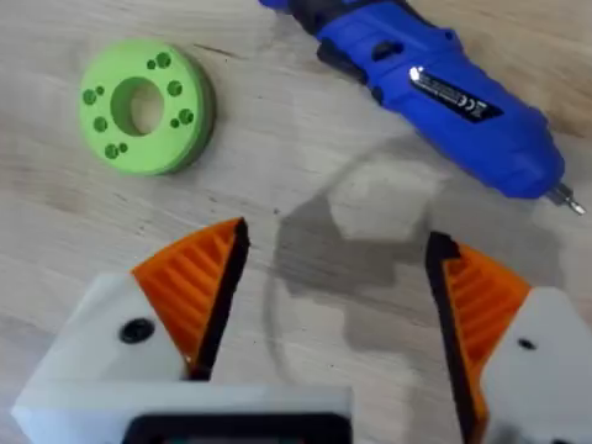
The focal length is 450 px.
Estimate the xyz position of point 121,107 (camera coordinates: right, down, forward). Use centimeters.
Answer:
(-11.6, -7.7, 30.9)

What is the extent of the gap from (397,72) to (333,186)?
3.36 inches

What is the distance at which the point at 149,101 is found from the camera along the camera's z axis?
1.031 feet

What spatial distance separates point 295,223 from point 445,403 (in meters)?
0.15

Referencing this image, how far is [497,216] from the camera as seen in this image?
10.64 inches

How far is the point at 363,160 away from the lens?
28.6 centimetres

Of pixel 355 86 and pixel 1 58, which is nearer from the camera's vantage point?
pixel 355 86

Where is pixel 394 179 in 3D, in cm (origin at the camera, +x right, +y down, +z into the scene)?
(6.2, -2.7, 28.3)

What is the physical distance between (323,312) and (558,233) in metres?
0.15

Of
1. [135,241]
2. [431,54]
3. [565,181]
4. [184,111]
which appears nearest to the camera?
[431,54]

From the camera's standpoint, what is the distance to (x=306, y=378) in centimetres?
31.0

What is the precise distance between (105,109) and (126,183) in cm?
5.2

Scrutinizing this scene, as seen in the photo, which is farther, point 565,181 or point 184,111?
point 184,111

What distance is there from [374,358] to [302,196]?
0.12m

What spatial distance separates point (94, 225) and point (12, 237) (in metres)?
0.07

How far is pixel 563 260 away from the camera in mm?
264

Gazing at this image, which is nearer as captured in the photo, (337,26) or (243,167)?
(337,26)

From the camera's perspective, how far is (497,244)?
0.892 feet

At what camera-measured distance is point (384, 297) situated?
0.29 meters

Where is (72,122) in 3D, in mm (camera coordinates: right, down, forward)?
(-159, -71, 331)

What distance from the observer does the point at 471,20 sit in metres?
0.26

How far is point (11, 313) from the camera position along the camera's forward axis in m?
0.36

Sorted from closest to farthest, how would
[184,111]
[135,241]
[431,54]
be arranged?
[431,54] < [184,111] < [135,241]
